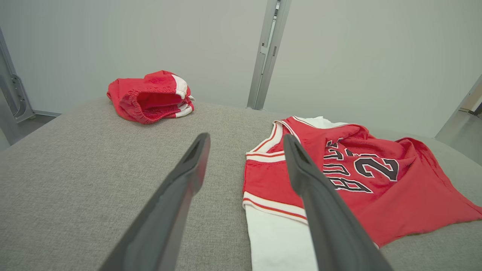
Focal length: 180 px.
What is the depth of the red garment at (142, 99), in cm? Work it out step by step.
Physical size ≈ 14.7 cm
Edge pixels: (113, 105), (189, 90)
Size in pixels = √((189 - 113)² + (105 - 90)²) = 77 px
Distance from the camera = focal length × physical size / size in pixels = 180 × 14.7 / 77 = 34.4 cm
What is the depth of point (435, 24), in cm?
65.4
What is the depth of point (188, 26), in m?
0.644
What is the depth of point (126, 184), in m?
0.221
